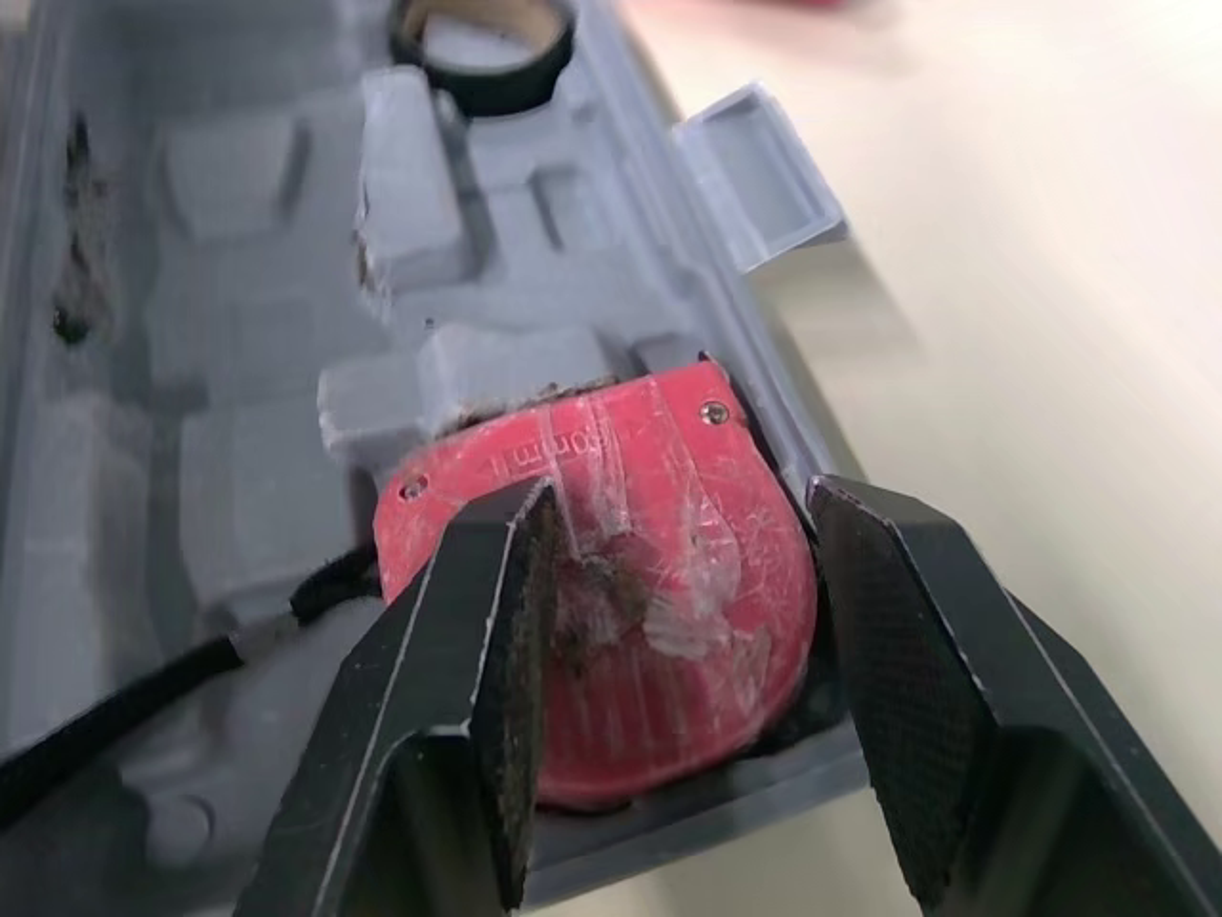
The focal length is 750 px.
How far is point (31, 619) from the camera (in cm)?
10.4
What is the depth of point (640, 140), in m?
0.16
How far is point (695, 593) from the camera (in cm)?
9.9
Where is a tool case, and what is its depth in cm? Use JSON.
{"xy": [264, 243], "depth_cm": 14.8}
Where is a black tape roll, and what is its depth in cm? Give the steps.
Pixel: (520, 90)
Edge pixels: (394, 59), (569, 59)
Span in the image = 569 - 394 = 175 px
Physical span ≈ 4.1 cm
Distance from the camera = focal length * physical span / span in the image = 750 * 4.1 / 175 = 17.6 cm
